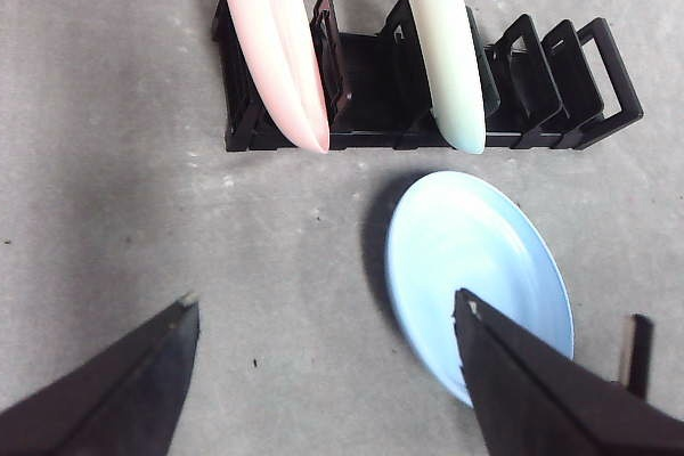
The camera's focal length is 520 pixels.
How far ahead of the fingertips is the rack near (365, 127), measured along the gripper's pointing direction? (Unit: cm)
The rack near (365, 127) is 33.9 centimetres ahead.

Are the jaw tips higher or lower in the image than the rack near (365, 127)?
The jaw tips are lower in the image.

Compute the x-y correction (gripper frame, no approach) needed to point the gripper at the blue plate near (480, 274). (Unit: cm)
The gripper should go 13.4 centimetres right and 16.6 centimetres down.

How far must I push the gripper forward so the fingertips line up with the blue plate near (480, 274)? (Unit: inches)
The blue plate near (480, 274): 11.7 inches.

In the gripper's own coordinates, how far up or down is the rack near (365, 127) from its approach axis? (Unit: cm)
In the tool frame, the vertical correction needed to align with the rack near (365, 127) is 4.2 centimetres down.

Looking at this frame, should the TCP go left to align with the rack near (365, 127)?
No.

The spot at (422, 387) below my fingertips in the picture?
Yes.

